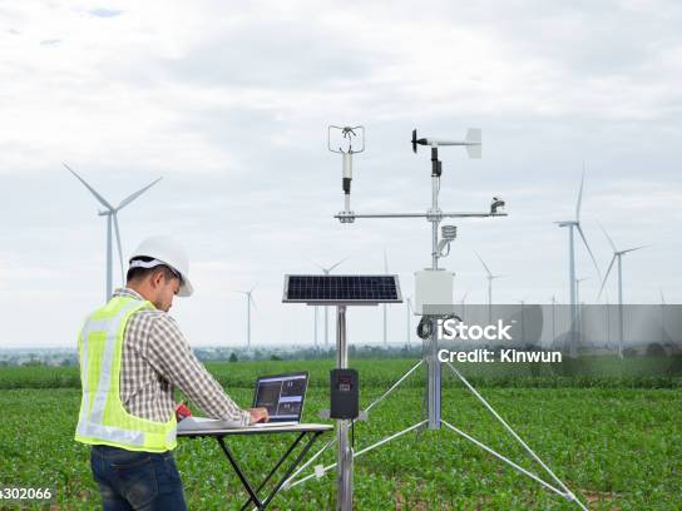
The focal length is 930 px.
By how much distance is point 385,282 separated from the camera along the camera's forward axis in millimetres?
6165

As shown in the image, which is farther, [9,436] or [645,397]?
[645,397]

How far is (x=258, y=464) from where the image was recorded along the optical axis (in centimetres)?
983

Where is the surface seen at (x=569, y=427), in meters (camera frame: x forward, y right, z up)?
(13.34, 3.28, -2.47)

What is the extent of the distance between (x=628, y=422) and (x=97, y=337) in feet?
40.4

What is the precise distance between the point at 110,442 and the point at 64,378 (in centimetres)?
2467

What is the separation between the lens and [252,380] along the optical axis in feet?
85.1

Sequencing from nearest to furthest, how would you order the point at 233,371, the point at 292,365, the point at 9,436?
the point at 9,436 → the point at 233,371 → the point at 292,365

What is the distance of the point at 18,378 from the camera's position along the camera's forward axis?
2771 centimetres

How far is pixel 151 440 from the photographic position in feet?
12.4

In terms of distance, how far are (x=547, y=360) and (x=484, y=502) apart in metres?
15.7

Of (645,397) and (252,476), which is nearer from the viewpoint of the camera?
(252,476)

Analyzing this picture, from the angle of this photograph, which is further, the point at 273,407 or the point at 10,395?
the point at 10,395

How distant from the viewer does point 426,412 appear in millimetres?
8974

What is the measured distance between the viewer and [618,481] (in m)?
9.01

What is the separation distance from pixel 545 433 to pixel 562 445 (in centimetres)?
134

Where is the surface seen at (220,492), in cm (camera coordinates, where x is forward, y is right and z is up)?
(820, -106, -208)

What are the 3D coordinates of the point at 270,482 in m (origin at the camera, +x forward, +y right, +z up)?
(9.08, -0.69, -2.21)

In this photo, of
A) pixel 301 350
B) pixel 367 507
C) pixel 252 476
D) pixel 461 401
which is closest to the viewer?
pixel 367 507

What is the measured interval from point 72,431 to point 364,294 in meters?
8.64

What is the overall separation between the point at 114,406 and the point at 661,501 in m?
5.96

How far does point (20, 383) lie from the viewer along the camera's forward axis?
27237 millimetres

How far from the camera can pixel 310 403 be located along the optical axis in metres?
17.5
